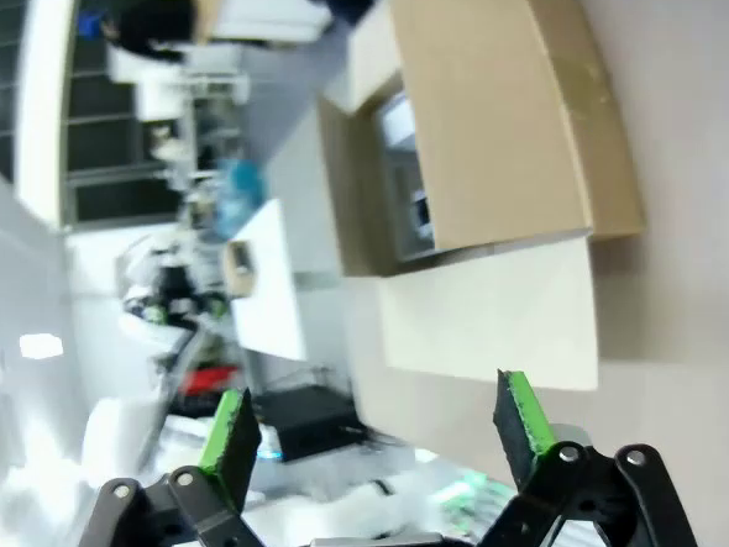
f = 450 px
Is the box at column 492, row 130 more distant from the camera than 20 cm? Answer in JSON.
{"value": true}
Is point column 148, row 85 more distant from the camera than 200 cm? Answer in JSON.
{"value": true}
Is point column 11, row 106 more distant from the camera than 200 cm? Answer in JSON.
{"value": true}
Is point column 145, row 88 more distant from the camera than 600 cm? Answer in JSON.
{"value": false}
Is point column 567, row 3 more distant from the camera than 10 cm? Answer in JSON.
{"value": true}
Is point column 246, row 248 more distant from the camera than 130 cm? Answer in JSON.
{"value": true}
